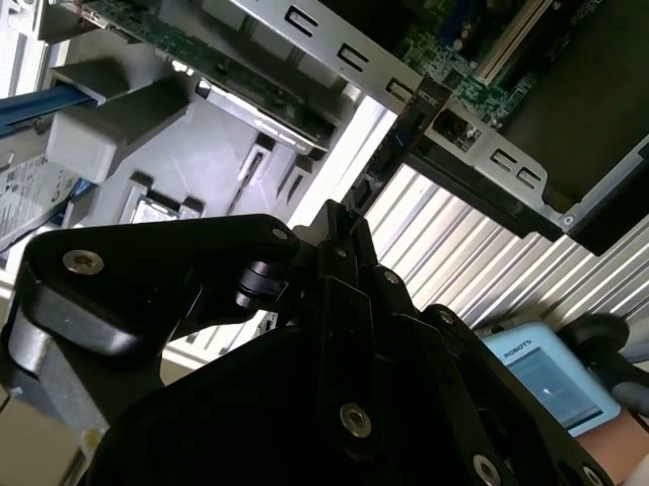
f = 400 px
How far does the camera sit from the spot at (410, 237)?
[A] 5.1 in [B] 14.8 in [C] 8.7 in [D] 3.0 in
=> [B]
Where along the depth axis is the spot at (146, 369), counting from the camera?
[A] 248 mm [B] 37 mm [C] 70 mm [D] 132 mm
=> [C]
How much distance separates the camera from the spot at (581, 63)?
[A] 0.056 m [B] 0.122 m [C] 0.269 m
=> [C]
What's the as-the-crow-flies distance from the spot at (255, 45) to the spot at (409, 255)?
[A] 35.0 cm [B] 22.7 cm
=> [B]
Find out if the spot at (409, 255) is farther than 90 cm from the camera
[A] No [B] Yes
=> [A]
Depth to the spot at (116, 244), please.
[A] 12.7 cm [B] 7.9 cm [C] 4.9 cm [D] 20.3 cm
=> [B]
